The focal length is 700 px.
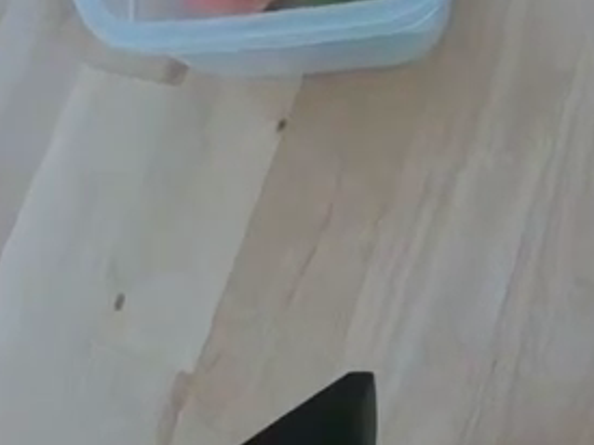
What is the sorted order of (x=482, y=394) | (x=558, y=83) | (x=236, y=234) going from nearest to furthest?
(x=482, y=394), (x=558, y=83), (x=236, y=234)

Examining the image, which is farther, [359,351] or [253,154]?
[253,154]

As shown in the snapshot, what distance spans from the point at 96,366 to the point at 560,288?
162mm

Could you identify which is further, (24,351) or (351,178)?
(24,351)

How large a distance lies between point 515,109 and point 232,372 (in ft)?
0.42

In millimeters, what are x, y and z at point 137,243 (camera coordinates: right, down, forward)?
(-55, 8, 269)

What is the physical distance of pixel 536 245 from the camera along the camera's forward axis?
0.21m

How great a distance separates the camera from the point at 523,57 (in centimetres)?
23.2

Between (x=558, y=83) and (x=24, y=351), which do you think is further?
(x=24, y=351)

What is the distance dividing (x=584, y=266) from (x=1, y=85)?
0.24 metres

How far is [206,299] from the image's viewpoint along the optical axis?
252 mm

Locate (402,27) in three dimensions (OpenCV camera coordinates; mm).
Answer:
(31, -55, 202)

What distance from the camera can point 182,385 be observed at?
0.24 m

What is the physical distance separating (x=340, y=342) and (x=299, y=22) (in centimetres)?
9.8

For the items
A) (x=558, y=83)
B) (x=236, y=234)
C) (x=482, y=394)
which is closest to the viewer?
(x=482, y=394)

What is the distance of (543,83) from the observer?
0.743 feet

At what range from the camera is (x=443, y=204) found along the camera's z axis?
228mm

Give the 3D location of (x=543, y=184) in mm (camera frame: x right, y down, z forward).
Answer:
(79, -13, 216)

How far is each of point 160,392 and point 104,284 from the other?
47 mm

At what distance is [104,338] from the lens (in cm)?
26.3

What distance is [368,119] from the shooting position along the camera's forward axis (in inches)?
9.76

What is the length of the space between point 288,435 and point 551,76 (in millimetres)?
183

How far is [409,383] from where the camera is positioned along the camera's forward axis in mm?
214
